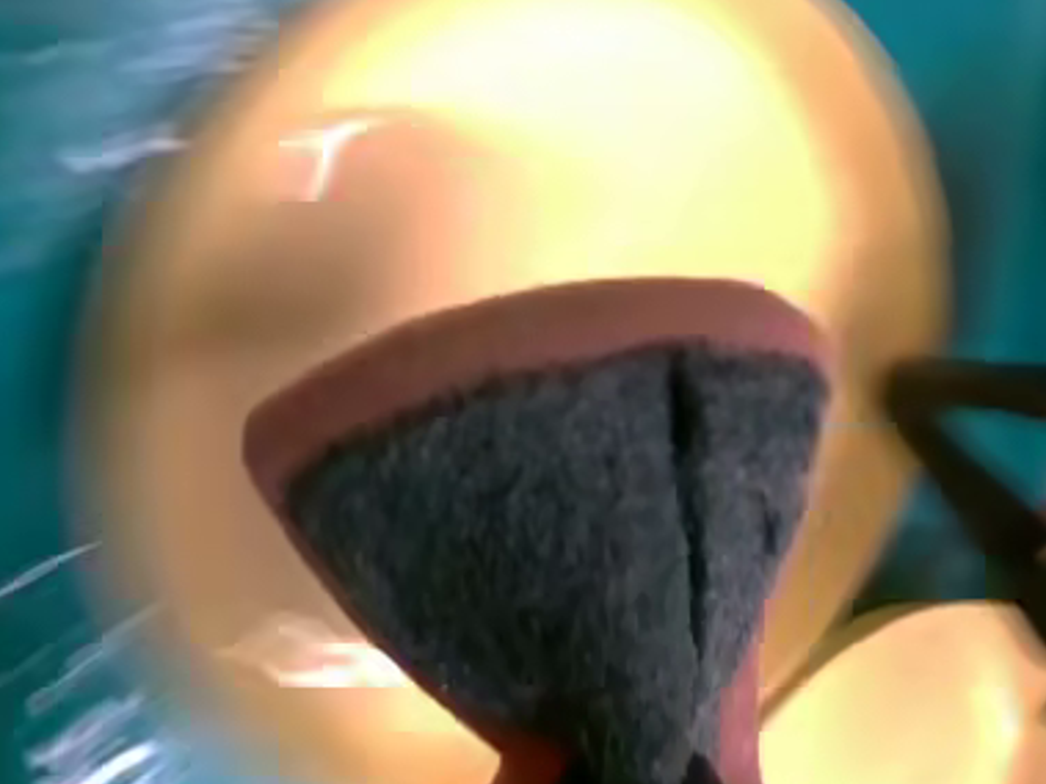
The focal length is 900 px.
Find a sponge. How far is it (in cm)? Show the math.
Position in the image: (531, 467)
Endpoints: (357, 350), (765, 598)
Apparent span = sqrt((765 - 357)^2 + (598 - 350)^2) = 477 px
True span ≈ 4.9 cm
Depth = focal length * true span / apparent span = 900 * 4.9 / 477 = 9.2 cm
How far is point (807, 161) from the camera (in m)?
0.210
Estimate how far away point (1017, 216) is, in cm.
26.1
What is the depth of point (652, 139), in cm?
18.7
